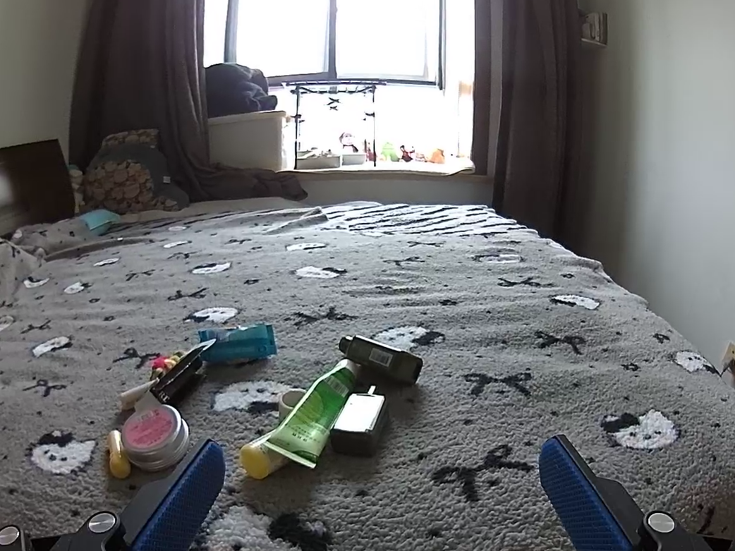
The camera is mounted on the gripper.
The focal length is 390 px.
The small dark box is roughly 4.1 cm across.
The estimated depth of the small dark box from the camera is 33.9 cm.
